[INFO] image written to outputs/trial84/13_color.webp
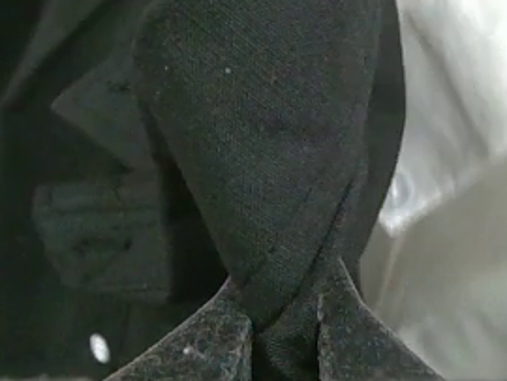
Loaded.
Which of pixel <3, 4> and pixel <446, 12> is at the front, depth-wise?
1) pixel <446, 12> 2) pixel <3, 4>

1) pixel <446, 12>

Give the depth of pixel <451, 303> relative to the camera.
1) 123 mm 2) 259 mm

2) 259 mm

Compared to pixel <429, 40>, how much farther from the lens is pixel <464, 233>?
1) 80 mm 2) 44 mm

1) 80 mm

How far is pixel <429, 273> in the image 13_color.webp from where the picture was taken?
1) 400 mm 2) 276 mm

2) 276 mm

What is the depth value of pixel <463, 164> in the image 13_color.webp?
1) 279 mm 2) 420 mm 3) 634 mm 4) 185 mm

4) 185 mm

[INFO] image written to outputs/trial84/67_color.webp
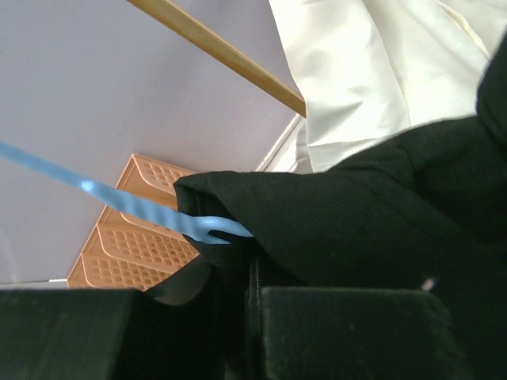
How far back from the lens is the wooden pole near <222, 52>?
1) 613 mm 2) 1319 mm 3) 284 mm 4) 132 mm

3) 284 mm

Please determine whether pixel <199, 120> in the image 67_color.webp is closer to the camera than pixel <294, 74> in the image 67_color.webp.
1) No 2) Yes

1) No

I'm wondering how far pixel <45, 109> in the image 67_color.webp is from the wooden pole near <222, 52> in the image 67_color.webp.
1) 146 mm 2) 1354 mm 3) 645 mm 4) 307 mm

4) 307 mm

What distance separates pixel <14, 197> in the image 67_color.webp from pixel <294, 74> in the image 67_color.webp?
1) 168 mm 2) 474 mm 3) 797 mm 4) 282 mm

2) 474 mm

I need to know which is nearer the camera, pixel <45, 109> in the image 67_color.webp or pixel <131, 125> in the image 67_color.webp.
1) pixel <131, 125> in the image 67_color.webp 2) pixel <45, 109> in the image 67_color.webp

2) pixel <45, 109> in the image 67_color.webp

